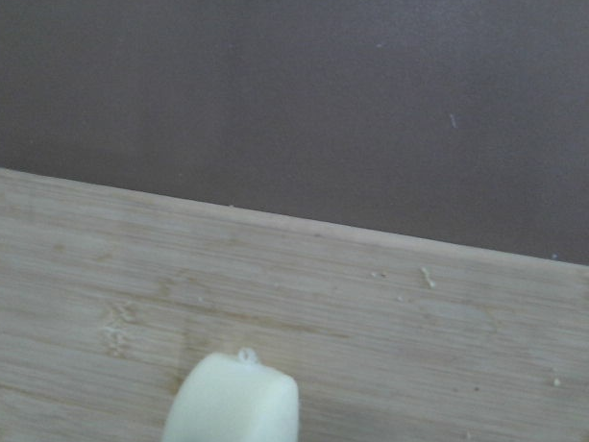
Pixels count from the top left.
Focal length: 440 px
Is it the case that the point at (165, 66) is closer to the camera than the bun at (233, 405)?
No
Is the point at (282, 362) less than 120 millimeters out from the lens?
No
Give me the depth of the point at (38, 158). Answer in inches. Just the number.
7.4
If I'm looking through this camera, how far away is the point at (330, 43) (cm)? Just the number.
17.2
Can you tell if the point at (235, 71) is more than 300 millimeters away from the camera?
No
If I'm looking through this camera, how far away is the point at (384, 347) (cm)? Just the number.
15.8
